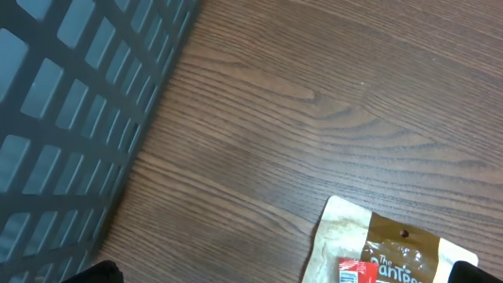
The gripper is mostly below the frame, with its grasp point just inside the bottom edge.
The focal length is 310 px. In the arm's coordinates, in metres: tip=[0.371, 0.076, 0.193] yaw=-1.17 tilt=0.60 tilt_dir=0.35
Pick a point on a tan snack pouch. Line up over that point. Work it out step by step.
Tan snack pouch: pixel (415, 256)
Where the gripper would land: (269, 236)
Error right in the image: about 0.134 m
Error up in the image: about -0.015 m
Image right, in the arm's axes = (cos(yaw), sin(yaw)) = (cos(-1.17), sin(-1.17)) = (0.390, -0.921)
Image up, in the arm's axes = (-sin(yaw), cos(yaw)) = (0.921, 0.390)
Move = error right * image right + error up * image up = 0.134 * (0.390, -0.921) + (-0.015) * (0.921, 0.390) = (0.038, -0.129) m
Goal = tip + move = (0.371, 0.076) + (0.038, -0.129) = (0.409, -0.053) m
Distance to move = sqrt(0.038^2 + (-0.129)^2) = 0.134 m
Already lined up (within 0.02 m)? 0.134 >= 0.02, so no
